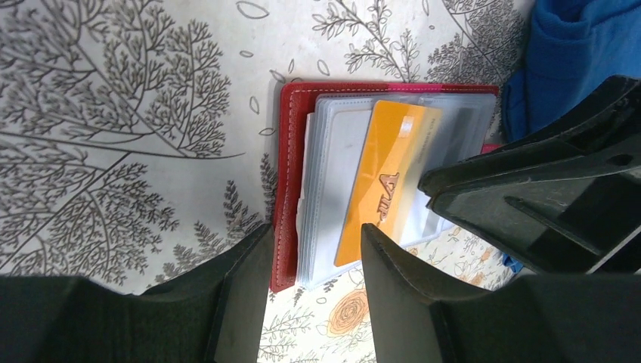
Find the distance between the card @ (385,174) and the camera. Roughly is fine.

Around 7 in.

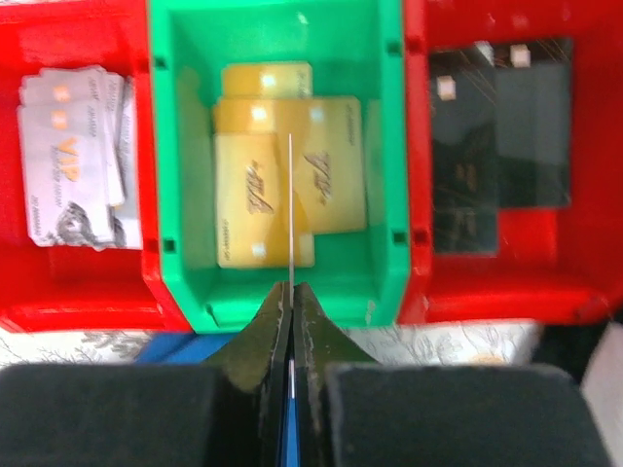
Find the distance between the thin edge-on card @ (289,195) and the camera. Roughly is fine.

Around 11 in.

